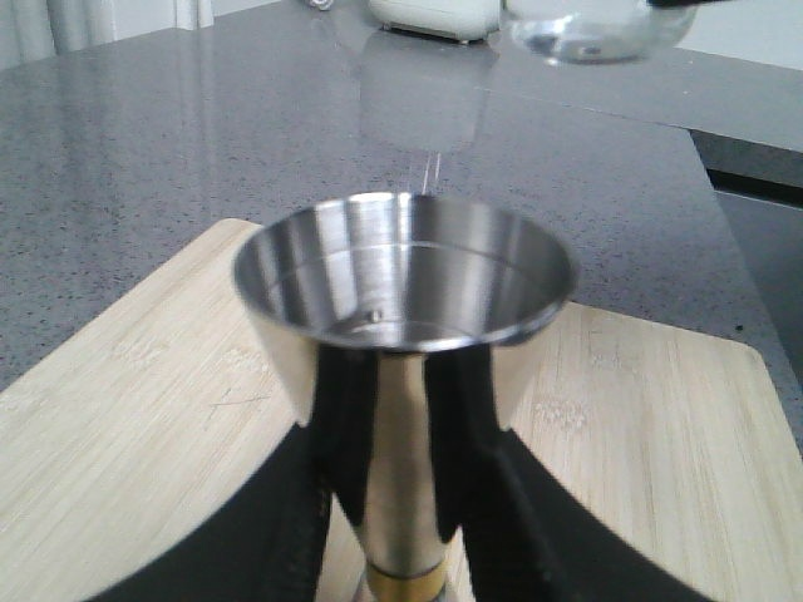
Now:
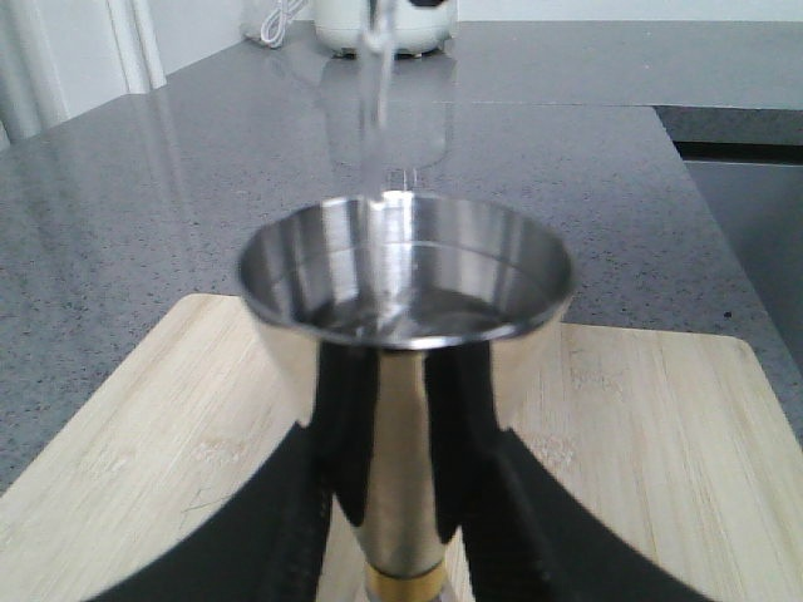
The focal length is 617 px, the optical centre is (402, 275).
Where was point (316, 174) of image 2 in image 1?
[355, 134]
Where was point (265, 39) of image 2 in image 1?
[315, 1]
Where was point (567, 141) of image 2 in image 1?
[602, 146]
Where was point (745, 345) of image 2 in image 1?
[756, 354]
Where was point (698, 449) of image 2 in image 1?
[702, 435]
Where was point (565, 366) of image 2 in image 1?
[583, 343]
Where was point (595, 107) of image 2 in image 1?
[632, 120]
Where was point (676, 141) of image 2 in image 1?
[706, 167]
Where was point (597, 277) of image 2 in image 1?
[618, 274]
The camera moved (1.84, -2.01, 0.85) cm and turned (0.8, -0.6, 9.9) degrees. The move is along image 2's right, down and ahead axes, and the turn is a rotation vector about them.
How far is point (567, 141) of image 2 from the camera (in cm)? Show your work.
Match in image 1: (602, 146)
Lens distortion: small
Corrected for the turn = (602, 146) rotated by (-0.8, 0.6, -9.9) degrees = (584, 122)
Disparity in y = 122 - 141 = -19 px
Pixels from centre = 122 - 275 = -153 px
Depth = (focal length * move down - pixels from centre * move ahead) / disparity = (617 * (-2.01) - (-153) * 0.85) / (-19) = (-1240.17 - (-130.05)) / (-19) = -1110.12 / (-19) = 58.4 cm
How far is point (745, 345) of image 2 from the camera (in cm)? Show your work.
Match in image 1: (756, 354)
Lens distortion: small
Corrected for the turn = (756, 354) rotated by (-0.8, 0.6, -9.9) degrees = (774, 300)
Disparity in y = 300 - 345 = -45 px
Pixels from centre = 300 - 275 = 25 px
Depth = (focal length * move down - pixels from centre * move ahead) / disparity = (617 * (-2.01) - 25 * 0.85) / (-45) = (-1240.17 - 21.25) / (-45) = -1261.42 / (-45) = 28.0 cm
